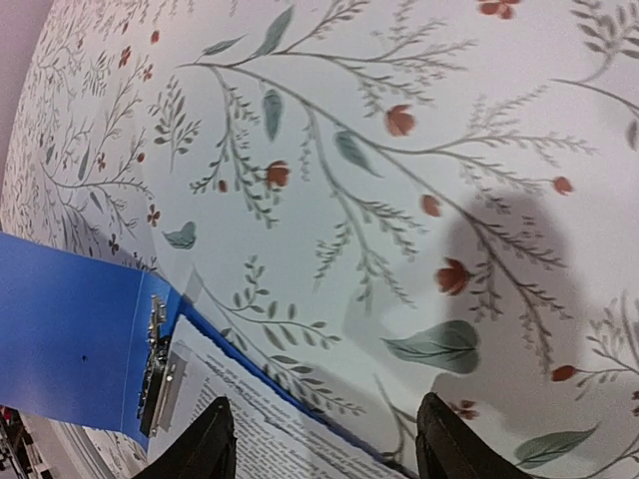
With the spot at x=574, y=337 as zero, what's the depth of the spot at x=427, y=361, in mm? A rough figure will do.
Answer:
24
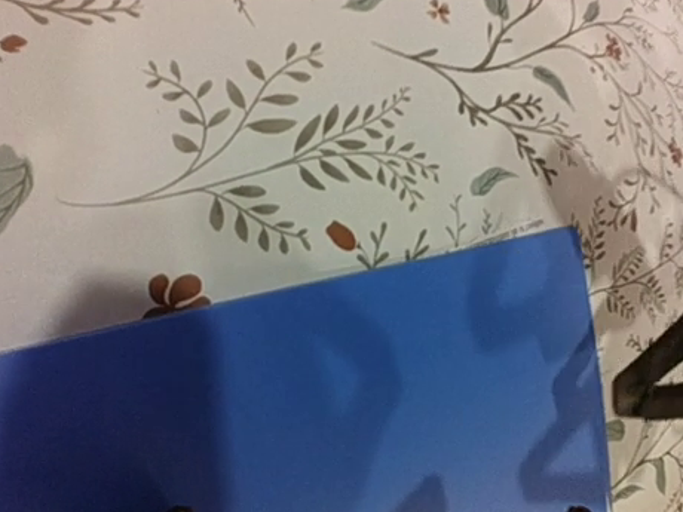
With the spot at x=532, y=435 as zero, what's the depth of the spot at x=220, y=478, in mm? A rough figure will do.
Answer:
-52
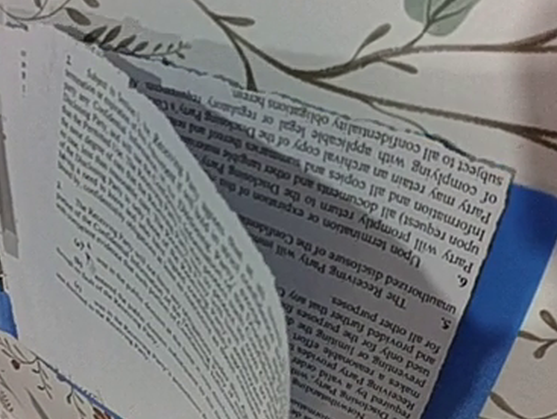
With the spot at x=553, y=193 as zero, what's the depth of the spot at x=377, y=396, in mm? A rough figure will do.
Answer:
41
